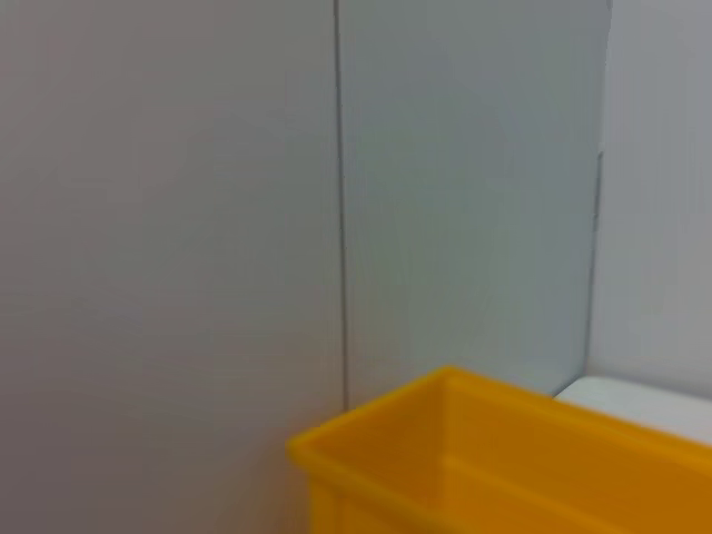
Determine the additional camera distance of the spot at (648, 160) over the spot at (691, 473). ~32.5cm.
Determine the additional camera distance of the spot at (653, 478) over the spot at (31, 77). ~9.1cm.
Determine the additional camera distance of the spot at (474, 204) over the spot at (277, 342). ~13.9cm.
camera to the spot at (195, 481) distance pls ~33.6cm.
Between the spot at (195, 481) and the spot at (648, 160), how far is it? ~53.0cm.
Tell me the distance between the spot at (474, 204) and the spot at (31, 77). ~32.6cm.
